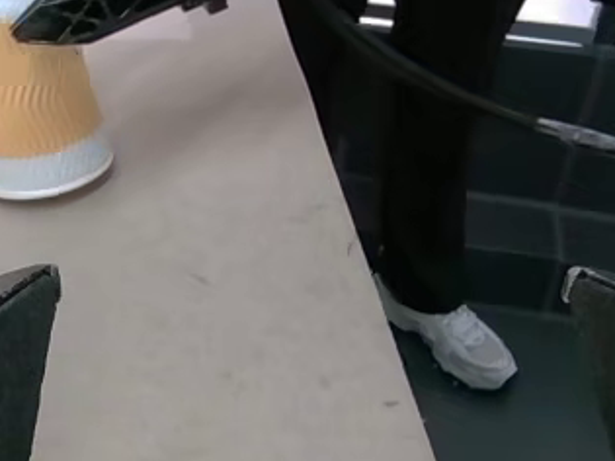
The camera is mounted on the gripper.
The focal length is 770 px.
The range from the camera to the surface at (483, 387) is 135.1 cm.
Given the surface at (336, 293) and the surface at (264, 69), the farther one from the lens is the surface at (264, 69).
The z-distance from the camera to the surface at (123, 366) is 28.1 cm.
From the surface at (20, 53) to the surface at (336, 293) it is 16.5 cm.
